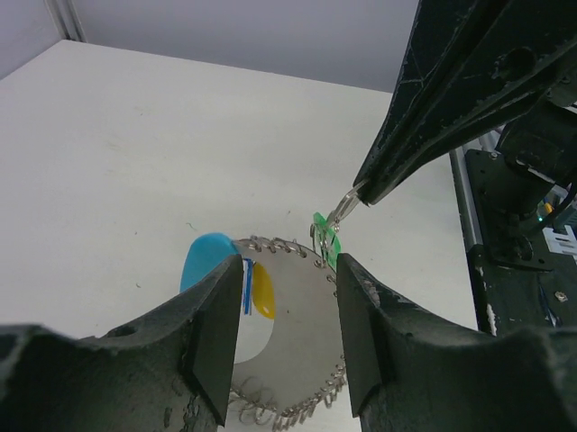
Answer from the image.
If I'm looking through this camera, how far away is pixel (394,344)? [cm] 6 cm
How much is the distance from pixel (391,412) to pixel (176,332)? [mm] 45 mm
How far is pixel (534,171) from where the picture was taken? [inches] 14 in
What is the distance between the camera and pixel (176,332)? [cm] 7 cm
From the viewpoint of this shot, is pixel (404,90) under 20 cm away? yes
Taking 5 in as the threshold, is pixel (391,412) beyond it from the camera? no
